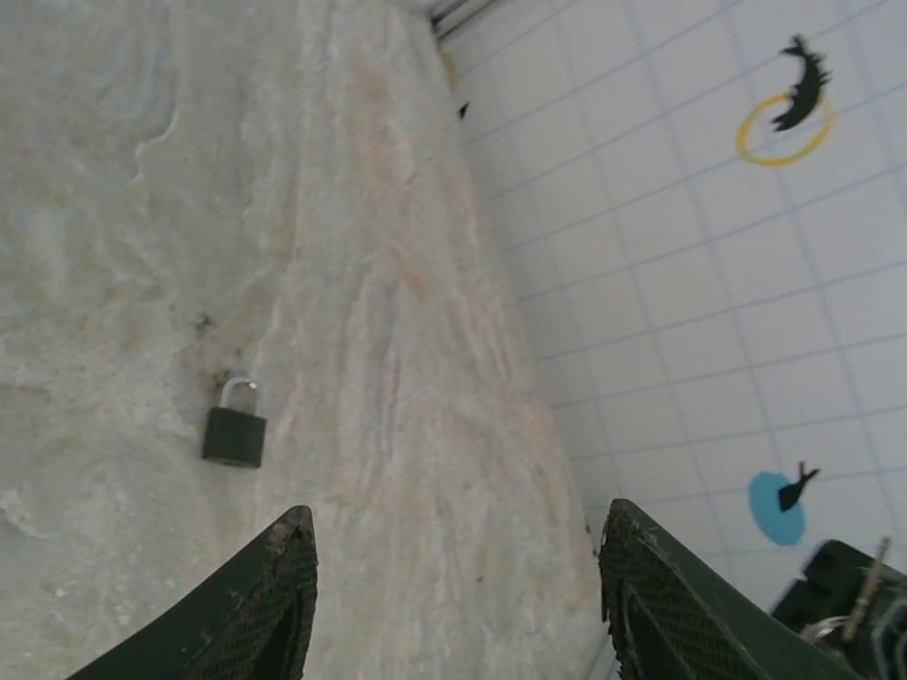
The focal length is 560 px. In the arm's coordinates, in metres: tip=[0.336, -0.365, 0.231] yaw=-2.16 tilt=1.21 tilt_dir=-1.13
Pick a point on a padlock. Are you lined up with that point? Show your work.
Padlock: at (234, 429)
Spot straight below the gripper: (1, 577)
Offset right in the picture: about 0.081 m
Offset up in the picture: about 0.077 m
Picture right, in the arm's axes = (cos(yaw), sin(yaw)) = (cos(-2.16), sin(-2.16)) = (-0.556, -0.831)
Picture up, in the arm's axes = (-sin(yaw), cos(yaw)) = (0.831, -0.556)
Move = offset right * picture right + offset up * picture up = 0.081 * (-0.556, -0.831) + 0.077 * (0.831, -0.556) = (0.019, -0.110) m
Target = tip + move = (0.336, -0.365) + (0.019, -0.110) = (0.355, -0.475) m
Length of the move = sqrt(0.019^2 + (-0.110)^2) = 0.112 m
Lined up (within 0.02 m)? 0.112 >= 0.02, so no
